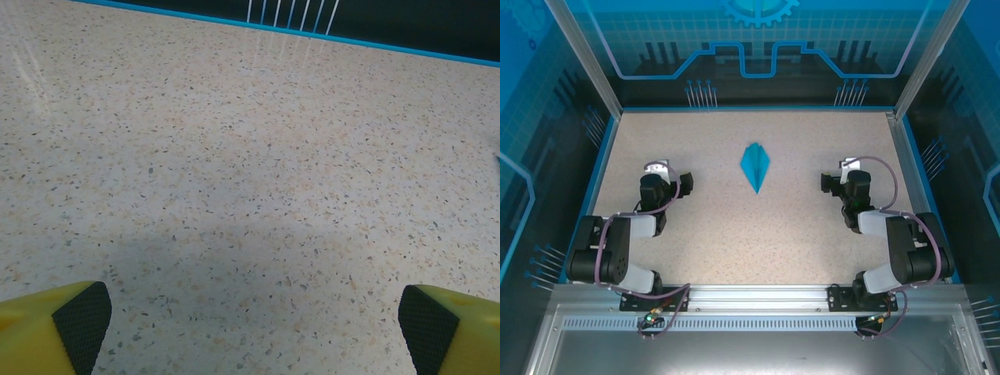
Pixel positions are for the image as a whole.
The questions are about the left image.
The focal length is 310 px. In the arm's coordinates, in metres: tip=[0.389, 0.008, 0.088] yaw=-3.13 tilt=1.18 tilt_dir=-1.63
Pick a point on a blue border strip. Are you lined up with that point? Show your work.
Blue border strip: at (312, 35)
Going straight down, the gripper lands at: (230, 353)
Error right in the image ≈ 0.086 m
Error up in the image ≈ 0.369 m
Image right, in the arm's axes = (cos(yaw), sin(yaw)) = (cos(-3.13), sin(-3.13)) = (-1.000, -0.012)
Image up, in the arm's axes = (-sin(yaw), cos(yaw)) = (0.012, -1.000)
Move = error right * image right + error up * image up = 0.086 * (-1.000, -0.012) + 0.369 * (0.012, -1.000) = (-0.082, -0.370) m
New position = tip + move = (0.389, 0.008) + (-0.082, -0.370) = (0.307, -0.362) m
Distance to move = sqrt((-0.082)^2 + (-0.370)^2) = 0.379 m
Lined up (within 0.02 m)? 0.379 >= 0.02, so no
